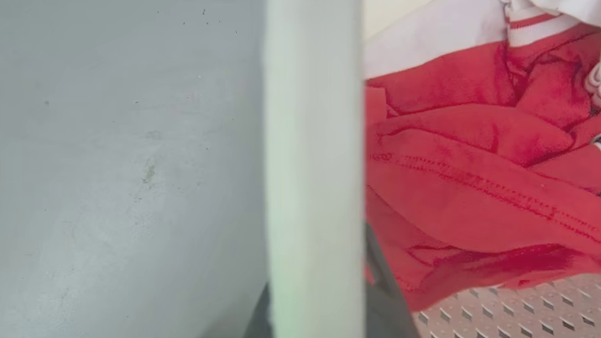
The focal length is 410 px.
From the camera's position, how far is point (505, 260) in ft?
0.658

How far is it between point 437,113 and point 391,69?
3.8 centimetres

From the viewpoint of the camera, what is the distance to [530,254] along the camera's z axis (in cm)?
19.8

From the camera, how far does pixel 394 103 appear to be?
21.9 cm

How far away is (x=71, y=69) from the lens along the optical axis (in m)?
0.446

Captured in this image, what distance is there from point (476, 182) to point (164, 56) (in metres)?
0.361

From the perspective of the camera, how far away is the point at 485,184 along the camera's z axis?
0.608 feet

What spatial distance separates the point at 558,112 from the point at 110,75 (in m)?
0.414

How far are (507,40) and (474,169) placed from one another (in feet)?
0.260

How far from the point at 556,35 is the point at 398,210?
0.394 ft

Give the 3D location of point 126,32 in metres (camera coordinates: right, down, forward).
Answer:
(-0.173, -0.135, 0.440)

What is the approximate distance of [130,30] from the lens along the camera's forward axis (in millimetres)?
441

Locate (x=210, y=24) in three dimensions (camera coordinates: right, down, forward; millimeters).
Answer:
(-91, -146, 446)

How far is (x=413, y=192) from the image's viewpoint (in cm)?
19.7

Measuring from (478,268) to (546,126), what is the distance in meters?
0.079

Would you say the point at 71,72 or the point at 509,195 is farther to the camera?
the point at 71,72

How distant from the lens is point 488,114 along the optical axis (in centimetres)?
19.9

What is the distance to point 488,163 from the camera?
186 millimetres

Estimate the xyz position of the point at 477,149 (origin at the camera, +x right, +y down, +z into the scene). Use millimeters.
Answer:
(84, -10, 191)
